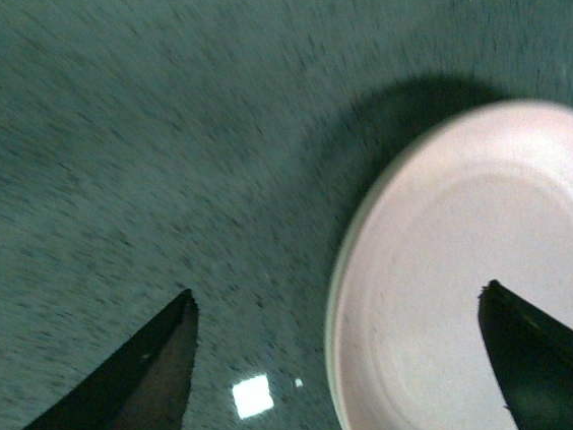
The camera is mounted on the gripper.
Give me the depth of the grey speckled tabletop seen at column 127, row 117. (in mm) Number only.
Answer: 191
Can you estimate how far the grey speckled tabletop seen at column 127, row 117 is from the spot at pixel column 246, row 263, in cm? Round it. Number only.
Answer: 9
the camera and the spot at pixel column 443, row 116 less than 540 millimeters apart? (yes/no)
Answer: Yes.
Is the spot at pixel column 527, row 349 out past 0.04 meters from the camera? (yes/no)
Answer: Yes.
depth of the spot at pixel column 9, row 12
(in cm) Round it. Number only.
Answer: 18
